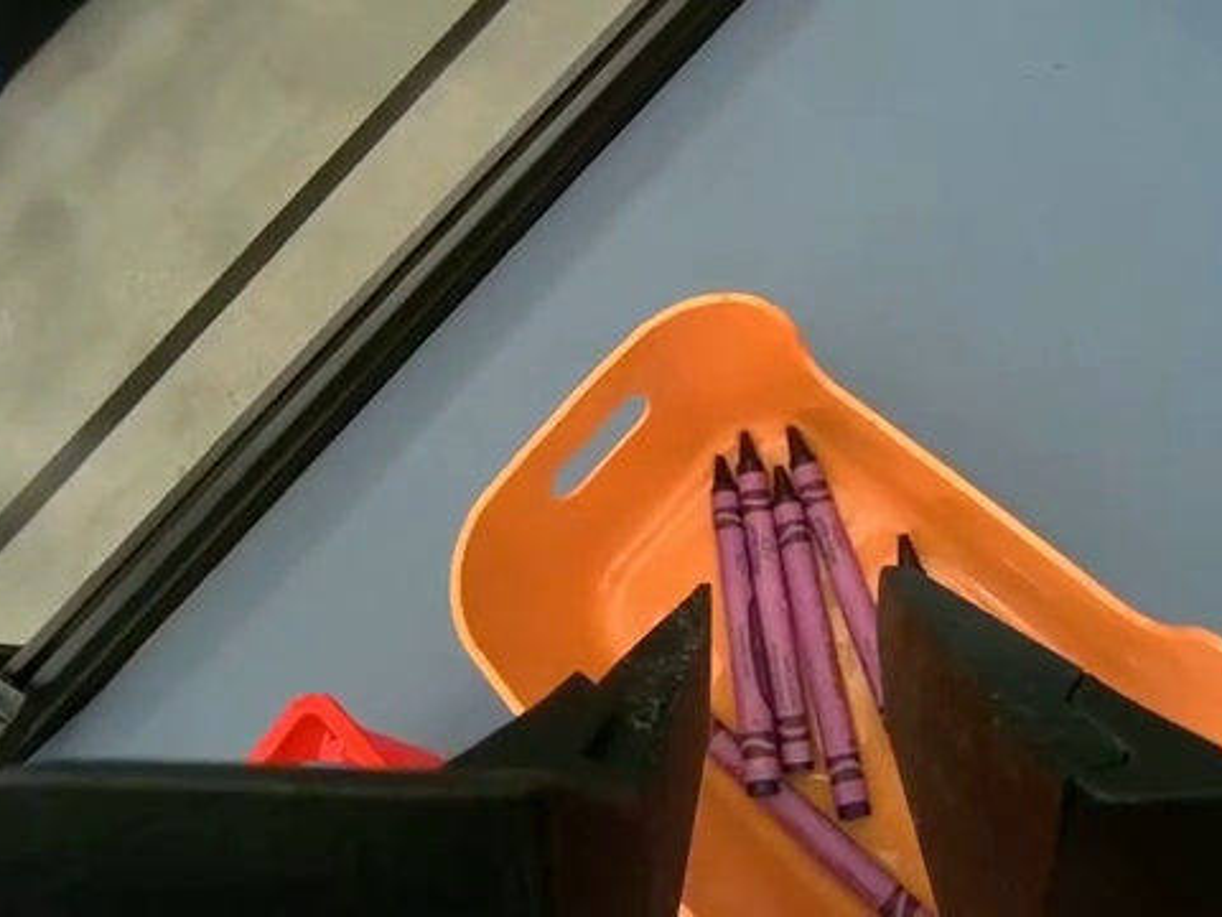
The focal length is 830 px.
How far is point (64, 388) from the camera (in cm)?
158.5
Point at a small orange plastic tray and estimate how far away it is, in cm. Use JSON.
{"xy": [581, 561], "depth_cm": 22.6}
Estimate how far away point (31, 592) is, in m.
1.456
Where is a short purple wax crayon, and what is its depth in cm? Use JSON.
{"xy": [757, 737], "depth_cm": 20.2}
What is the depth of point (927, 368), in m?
0.238
